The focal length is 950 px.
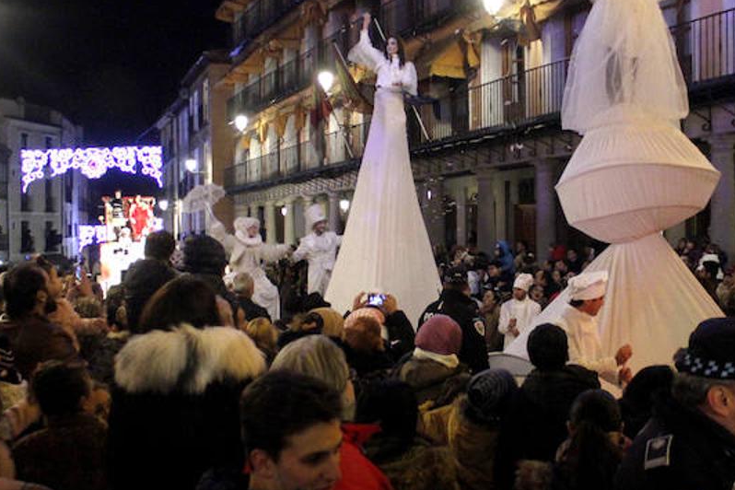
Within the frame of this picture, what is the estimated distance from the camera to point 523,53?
23.9 metres

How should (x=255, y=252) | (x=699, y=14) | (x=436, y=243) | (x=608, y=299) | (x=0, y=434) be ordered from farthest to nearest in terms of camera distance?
(x=436, y=243)
(x=699, y=14)
(x=255, y=252)
(x=608, y=299)
(x=0, y=434)

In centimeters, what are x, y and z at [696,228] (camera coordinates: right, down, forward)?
(681, -34, 1923)

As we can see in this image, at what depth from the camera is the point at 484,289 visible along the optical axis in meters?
15.8

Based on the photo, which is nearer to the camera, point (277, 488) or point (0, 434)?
point (277, 488)

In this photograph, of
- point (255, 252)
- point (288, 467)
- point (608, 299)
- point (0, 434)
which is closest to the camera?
point (288, 467)

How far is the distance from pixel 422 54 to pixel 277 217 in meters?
20.9

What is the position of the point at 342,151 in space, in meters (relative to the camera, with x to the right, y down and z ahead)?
(-0.93, -3.51, 36.13)

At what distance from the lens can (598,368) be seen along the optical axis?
5.42 metres

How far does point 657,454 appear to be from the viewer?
100 inches

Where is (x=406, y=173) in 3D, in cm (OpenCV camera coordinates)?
(41, -73, 980)

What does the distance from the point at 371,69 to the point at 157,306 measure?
273 inches

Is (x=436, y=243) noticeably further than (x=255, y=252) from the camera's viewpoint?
Yes

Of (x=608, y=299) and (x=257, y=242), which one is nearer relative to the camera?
(x=608, y=299)

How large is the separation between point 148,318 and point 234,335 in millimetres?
419

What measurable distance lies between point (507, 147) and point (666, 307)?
17.0 meters

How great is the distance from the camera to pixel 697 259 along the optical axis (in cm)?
1421

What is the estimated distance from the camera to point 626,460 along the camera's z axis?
269 centimetres

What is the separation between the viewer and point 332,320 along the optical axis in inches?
243

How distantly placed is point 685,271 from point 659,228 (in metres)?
0.39

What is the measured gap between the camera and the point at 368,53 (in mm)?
9854

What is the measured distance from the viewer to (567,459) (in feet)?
10.6

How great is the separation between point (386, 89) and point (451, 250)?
15595mm
